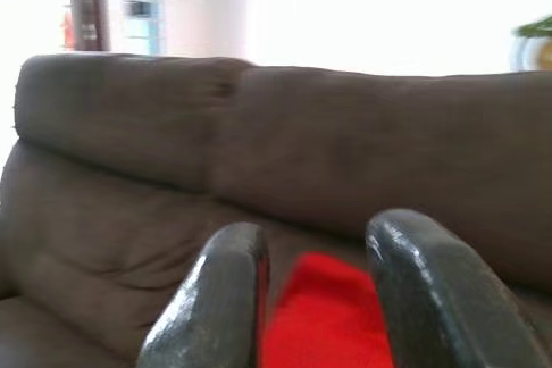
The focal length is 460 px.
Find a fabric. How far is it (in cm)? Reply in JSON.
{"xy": [139, 117], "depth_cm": 77.8}
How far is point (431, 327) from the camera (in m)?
0.07
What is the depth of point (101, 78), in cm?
82.1
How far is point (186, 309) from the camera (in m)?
0.06
